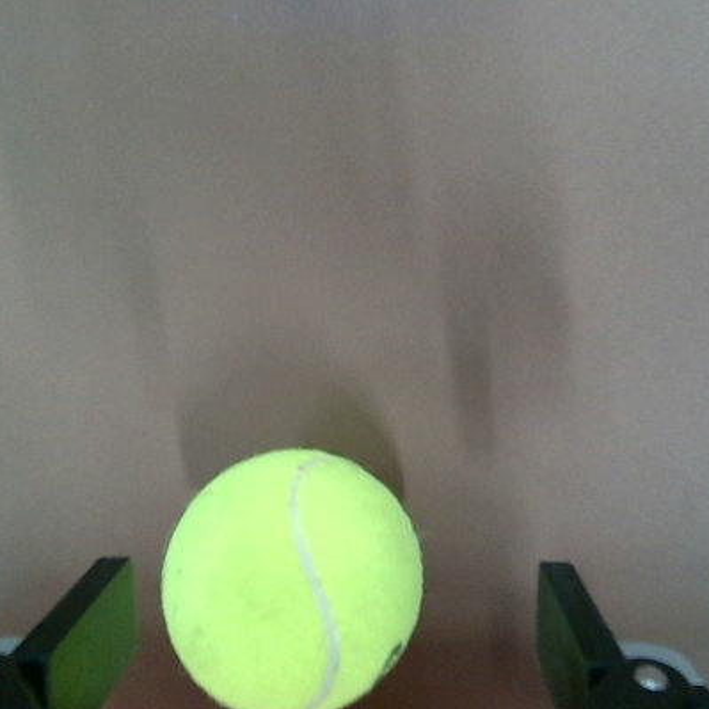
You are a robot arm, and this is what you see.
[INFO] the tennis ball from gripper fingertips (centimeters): 3
